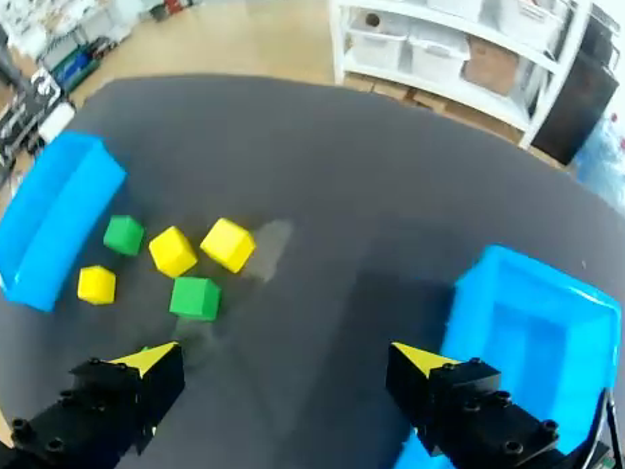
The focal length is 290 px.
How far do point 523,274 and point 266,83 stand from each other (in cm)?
38.3

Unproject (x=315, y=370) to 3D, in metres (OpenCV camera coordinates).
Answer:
(0.003, 0.103, 0.200)

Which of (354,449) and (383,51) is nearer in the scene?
(354,449)

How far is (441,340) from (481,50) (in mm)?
1451

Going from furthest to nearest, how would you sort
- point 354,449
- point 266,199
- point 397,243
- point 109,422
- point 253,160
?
point 253,160 → point 266,199 → point 397,243 → point 354,449 → point 109,422

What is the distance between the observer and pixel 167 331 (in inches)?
8.73

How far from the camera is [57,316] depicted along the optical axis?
235mm

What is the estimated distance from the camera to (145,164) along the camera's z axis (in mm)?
321

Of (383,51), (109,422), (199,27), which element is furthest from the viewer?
(199,27)

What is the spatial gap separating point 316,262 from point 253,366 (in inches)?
3.97

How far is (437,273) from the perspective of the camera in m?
0.226

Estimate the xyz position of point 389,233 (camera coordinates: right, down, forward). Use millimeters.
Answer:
(68, -2, 246)

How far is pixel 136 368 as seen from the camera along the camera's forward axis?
2.65 inches

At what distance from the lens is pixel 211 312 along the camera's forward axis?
0.699 feet

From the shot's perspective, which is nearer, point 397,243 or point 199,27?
point 397,243

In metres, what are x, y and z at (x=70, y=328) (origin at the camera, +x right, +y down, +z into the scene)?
(-0.280, 0.106, 0.227)

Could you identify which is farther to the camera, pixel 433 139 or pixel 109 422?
pixel 433 139

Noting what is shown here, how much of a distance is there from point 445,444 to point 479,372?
25 mm

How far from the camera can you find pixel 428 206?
25.5cm

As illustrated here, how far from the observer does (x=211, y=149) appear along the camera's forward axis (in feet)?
1.033

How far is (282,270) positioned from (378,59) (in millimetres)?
1402

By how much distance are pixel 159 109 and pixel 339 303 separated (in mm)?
401

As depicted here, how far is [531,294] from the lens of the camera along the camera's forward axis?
0.174m
